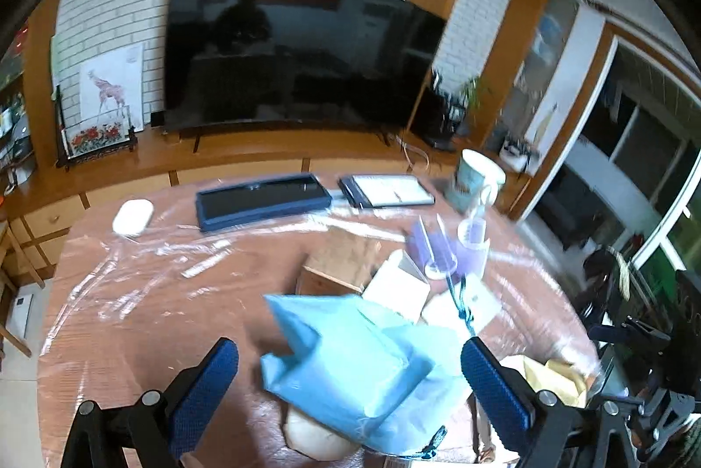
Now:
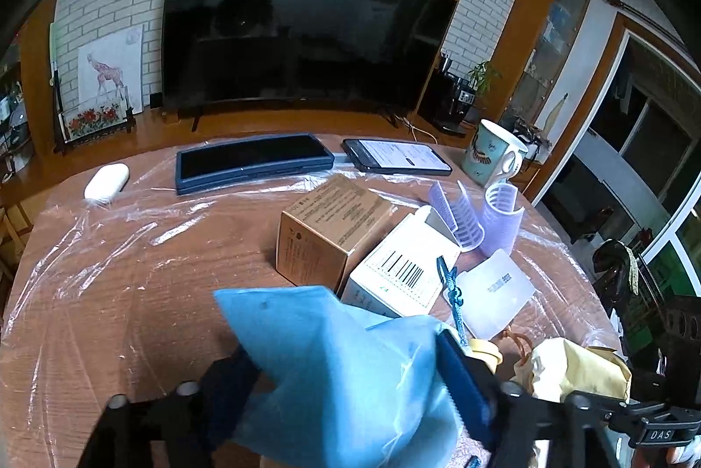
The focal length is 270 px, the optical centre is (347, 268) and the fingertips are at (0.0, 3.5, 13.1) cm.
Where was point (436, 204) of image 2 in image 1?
[418, 237]
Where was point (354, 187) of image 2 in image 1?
[350, 235]
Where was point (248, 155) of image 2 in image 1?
[259, 197]
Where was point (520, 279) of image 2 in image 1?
[488, 299]
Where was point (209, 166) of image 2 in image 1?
[227, 207]
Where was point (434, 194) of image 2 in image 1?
[417, 228]
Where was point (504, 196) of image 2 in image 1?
[475, 231]
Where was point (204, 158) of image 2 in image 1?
[222, 200]
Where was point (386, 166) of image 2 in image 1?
[376, 203]
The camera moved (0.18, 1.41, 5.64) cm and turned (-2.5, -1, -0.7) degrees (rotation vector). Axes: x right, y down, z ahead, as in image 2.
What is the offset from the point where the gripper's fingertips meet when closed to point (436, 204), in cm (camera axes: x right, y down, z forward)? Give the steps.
Same point in image 1: (418, 237)
Lens distortion: too large to triangulate
Depth by eye ≈ 24.5 cm
Right of the camera ≈ 8.5 cm
Down from the camera ≈ -6.1 cm
Offset = (right, down, depth) - fingertips = (8.5, -6.1, 24.5) - (0.0, 3.5, 13.1) = (8.5, -9.6, 11.4) cm
Between the fingers? no
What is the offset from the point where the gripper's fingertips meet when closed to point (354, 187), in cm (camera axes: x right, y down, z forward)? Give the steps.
Same point in image 1: (350, 235)
Lens distortion: small
Without the rotation = (350, 235) rotated by (2.5, 1, 0.7) degrees = (355, 223)
Parallax in y = 223 - 187 = 36 px
Pixels from centre = 223 - 268 = -45 px
Depth = (focal length * move down - pixels from centre * move ahead) / parallax = (270 * 1.41 - (-45) * 5.64) / 36 = (380.7 - (-253.8)) / 36 = 634.5 / 36 = 17.6 cm
Right of the camera ≈ 0.4 cm
Down from the camera ≈ -5.5 cm
Offset = (right, down, depth) - fingertips = (0.4, -5.5, 17.6) - (0.0, 3.5, 13.1) = (0.4, -9.0, 4.5) cm
Between the fingers? no
